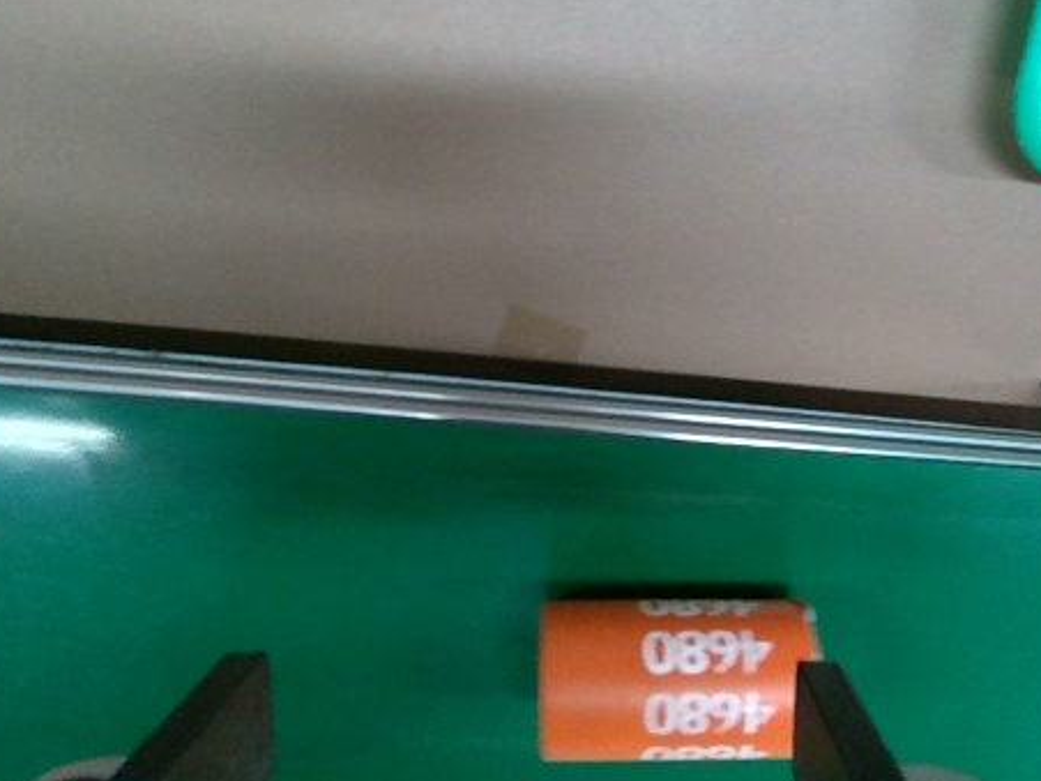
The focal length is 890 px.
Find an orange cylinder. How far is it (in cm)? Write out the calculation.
Pixel: (643, 678)
Edge pixels: (679, 600), (679, 759)
Size in pixels = 759 - 600 = 159 px
Physical size ≈ 4.4 cm
Depth = focal length * physical size / size in pixels = 890 * 4.4 / 159 = 24.6 cm
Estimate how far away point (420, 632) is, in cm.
27.4
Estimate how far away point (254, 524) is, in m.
0.257
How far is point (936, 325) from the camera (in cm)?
32.2
